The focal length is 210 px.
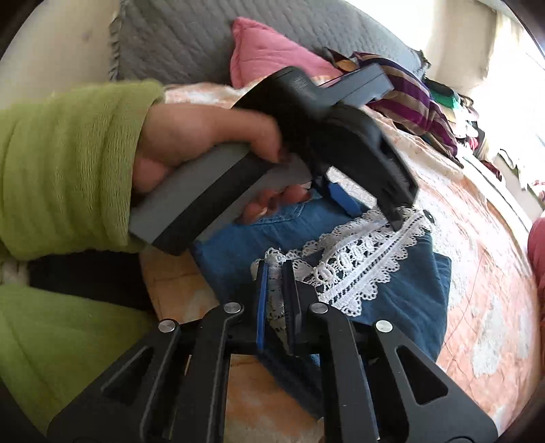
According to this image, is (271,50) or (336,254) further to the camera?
(271,50)

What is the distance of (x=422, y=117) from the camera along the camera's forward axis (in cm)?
58.7

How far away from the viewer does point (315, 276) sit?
0.452ft

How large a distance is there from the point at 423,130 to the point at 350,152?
0.823 metres

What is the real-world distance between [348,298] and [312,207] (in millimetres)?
106

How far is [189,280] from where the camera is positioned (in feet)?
0.519

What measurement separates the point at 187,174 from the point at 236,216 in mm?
41

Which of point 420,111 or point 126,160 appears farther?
point 420,111

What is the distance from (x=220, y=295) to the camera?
0.135 metres

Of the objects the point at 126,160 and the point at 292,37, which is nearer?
the point at 126,160

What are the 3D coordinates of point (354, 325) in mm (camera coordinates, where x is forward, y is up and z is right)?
(73, -44, 34)

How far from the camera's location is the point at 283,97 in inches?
3.71

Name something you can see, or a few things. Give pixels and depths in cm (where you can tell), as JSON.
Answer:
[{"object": "pants", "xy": [402, 300], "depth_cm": 13.9}, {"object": "lace", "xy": [358, 262]}]

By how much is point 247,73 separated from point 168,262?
23.14 inches

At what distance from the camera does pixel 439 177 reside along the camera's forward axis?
16.91 inches

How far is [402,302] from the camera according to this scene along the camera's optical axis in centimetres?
13.7

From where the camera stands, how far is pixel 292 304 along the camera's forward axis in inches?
3.40

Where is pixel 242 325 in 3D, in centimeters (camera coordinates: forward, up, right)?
(7.3, -4.2, -1.1)
